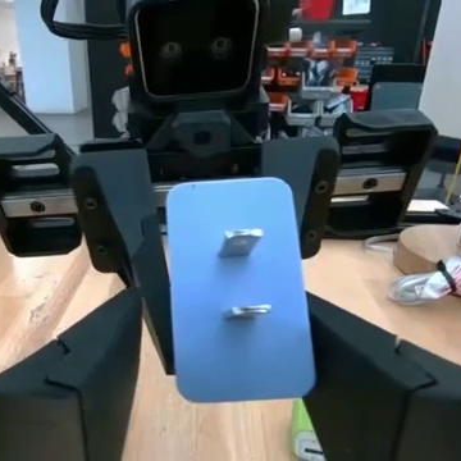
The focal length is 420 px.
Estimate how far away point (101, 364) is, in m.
0.067
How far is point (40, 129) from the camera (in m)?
0.579
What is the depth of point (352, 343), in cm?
7.2
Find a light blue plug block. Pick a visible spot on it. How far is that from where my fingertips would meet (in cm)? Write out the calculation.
Where the fingertips would meet: pixel (211, 303), depth ≈ 10.9 cm
Light blue plug block: pixel (243, 356), depth ≈ 8.3 cm
Ahead = object depth - fingertip depth = 8.3 - 10.9 = -2.6 cm
Right of the fingertips ≈ 0.4 cm
Down from the fingertips ≈ 0.6 cm
Distance = √(ahead² + right² + down²) = √((-2.6)² + 0.4² + 0.6²) = 2.7 cm
